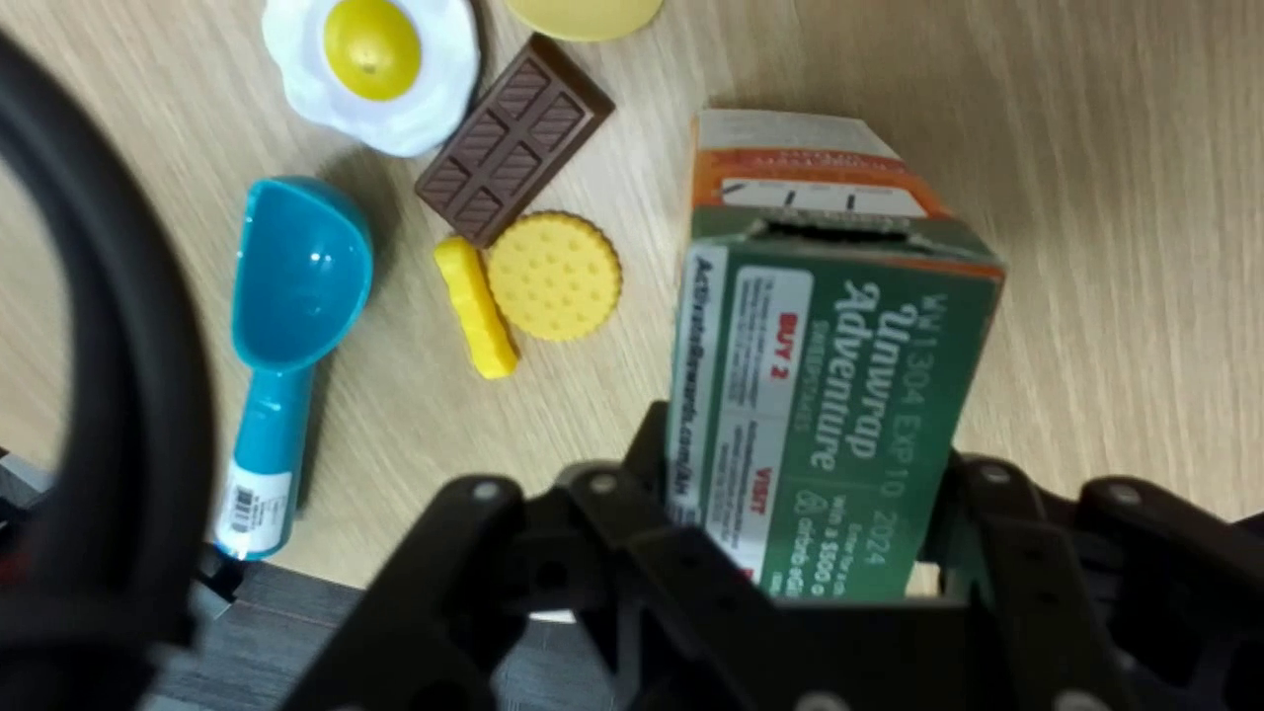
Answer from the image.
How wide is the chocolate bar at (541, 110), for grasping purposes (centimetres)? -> 3.1cm.
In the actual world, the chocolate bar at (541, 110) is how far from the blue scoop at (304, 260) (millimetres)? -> 99mm.
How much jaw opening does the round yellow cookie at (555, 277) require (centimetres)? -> 4.7cm.
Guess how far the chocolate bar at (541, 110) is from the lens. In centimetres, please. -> 22.4cm.
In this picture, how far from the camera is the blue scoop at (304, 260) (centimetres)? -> 24.9cm.
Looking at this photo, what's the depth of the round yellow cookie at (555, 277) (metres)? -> 0.253m.
